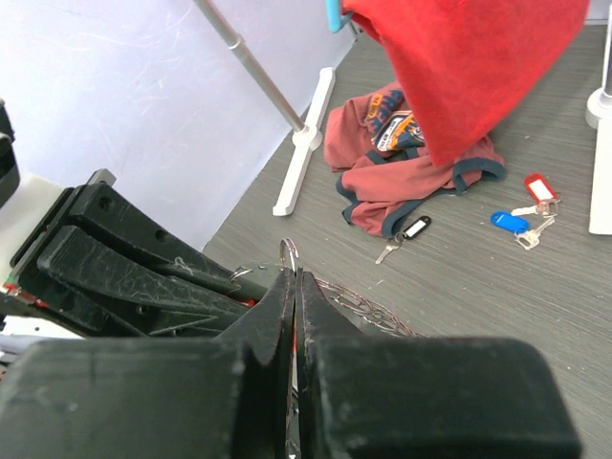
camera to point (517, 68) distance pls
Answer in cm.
40.1 centimeters.
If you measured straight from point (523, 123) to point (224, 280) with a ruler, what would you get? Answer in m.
0.534 meters.
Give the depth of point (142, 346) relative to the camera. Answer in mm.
34 millimeters.
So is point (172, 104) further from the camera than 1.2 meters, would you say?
No.
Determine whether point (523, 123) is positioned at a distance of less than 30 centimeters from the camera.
No.
